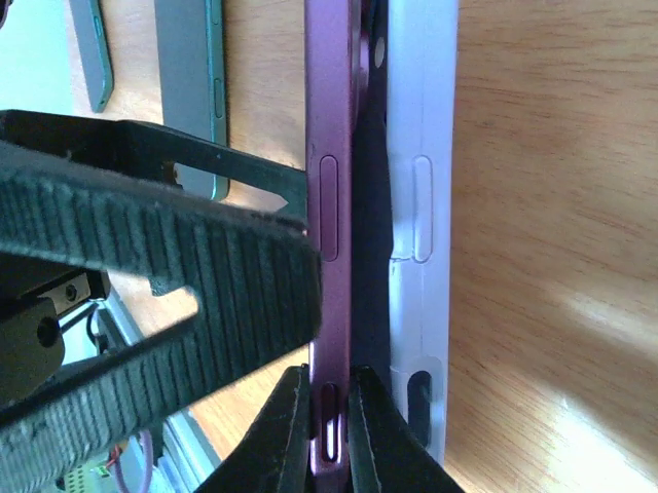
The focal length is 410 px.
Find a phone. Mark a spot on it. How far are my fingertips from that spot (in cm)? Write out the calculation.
Where the fingertips would meet: pixel (328, 386), depth ≈ 9.5 cm
Phone: pixel (422, 25), depth ≈ 7.3 cm
Ahead = object depth - fingertip depth = 7.3 - 9.5 = -2.2 cm
Right of the fingertips ≈ 1.7 cm
Down from the fingertips ≈ -7.4 cm
Total distance = √(ahead² + right² + down²) = √((-2.2)² + 1.7² + (-7.4)²) = 7.9 cm
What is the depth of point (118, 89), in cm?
33.5
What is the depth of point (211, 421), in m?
0.272
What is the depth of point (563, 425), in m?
0.093
